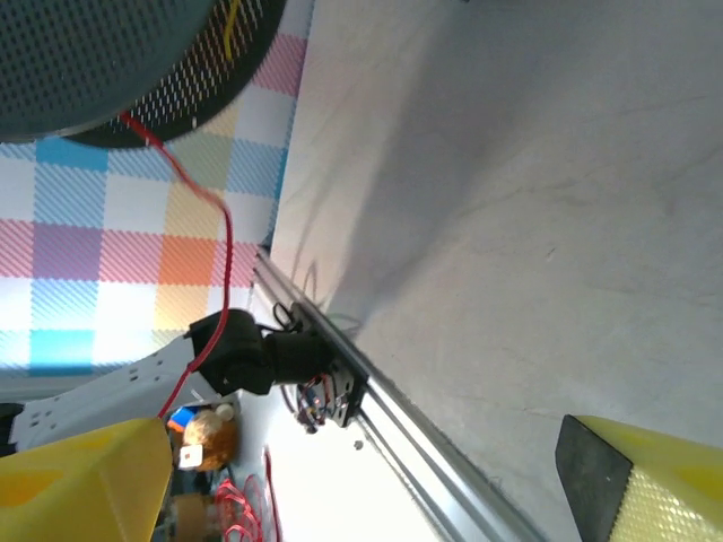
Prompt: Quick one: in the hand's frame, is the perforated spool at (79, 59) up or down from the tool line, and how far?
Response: 7.1 centimeters up

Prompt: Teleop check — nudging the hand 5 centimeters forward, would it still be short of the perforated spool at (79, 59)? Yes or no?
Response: yes

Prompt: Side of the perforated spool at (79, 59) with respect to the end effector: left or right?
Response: left

